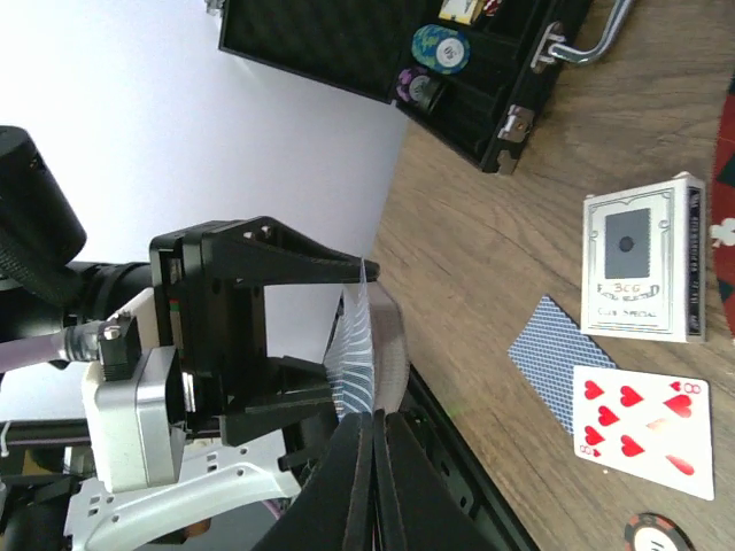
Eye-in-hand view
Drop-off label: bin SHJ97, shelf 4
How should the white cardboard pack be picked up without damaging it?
Grip it gently by its opposite sides so the thin cardboard isn't crushed.

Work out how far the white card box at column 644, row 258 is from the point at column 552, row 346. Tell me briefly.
It's about 103 millimeters.

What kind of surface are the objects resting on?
A wood-grain tabletop

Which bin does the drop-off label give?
Bin SHJ97

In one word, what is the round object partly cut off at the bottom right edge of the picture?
Chip

